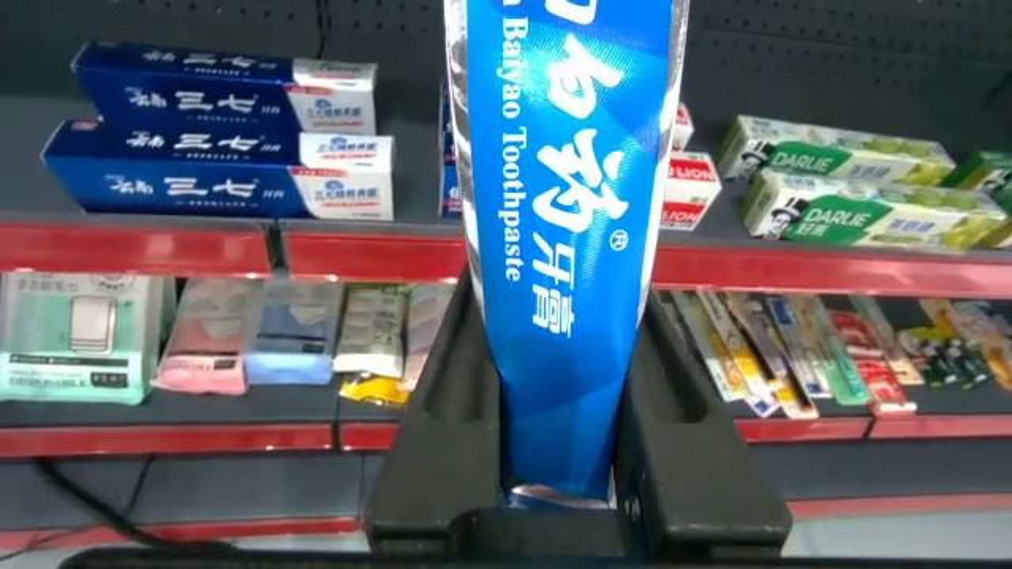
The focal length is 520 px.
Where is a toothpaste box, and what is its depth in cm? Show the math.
Position in the image: (152, 86)
Opposite edges: (80, 81), (372, 99)
Apparent size = √((372 − 80)² + (99 − 81)²) = 293 px
True size ≈ 23.0 cm
Distance = focal length × true size / apparent size = 520 × 23.0 / 293 = 40.8 cm
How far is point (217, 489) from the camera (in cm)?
106.4
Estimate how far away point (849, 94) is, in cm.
68.7
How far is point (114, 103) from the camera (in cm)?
43.8
